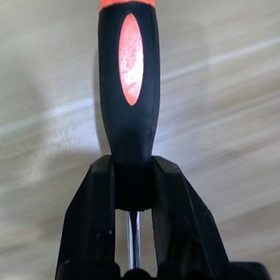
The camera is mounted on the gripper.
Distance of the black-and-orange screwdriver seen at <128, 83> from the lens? 4.4 inches
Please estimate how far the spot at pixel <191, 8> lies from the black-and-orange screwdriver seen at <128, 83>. 3.0 inches
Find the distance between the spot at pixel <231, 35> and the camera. 6.3 inches
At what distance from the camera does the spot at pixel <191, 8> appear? 6.3 inches
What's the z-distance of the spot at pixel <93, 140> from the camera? 5.8 inches
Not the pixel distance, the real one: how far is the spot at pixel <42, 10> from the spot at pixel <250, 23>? 4.4 inches
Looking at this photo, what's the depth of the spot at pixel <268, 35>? 6.4 inches
